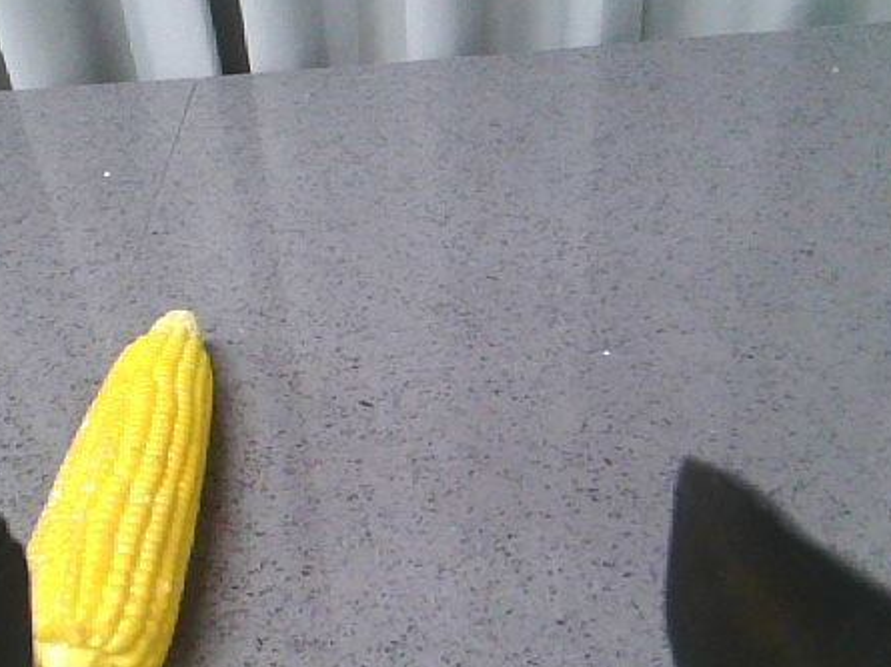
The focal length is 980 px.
left/right distance from the fingertips to the corn Answer: left: 2.9 inches
Robot, how far forward along the gripper's axis is the corn from your fingertips? Answer: roughly 6.3 inches
